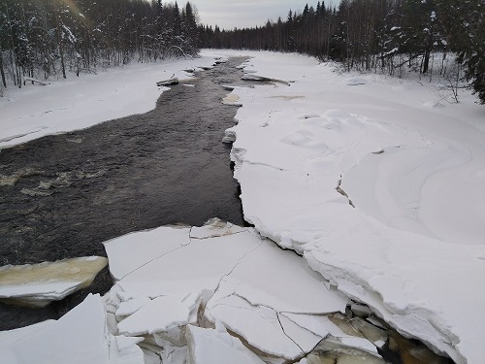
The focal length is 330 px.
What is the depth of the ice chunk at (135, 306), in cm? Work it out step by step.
Opposite edges: (115, 312), (151, 300)
Real span ≈ 40.0 cm
Apparent span = √((151 − 115)² + (312 − 300)²) = 38 px
Distance from the camera = focal length × real span / apparent span = 330 × 40.0 / 38 = 347.4 cm
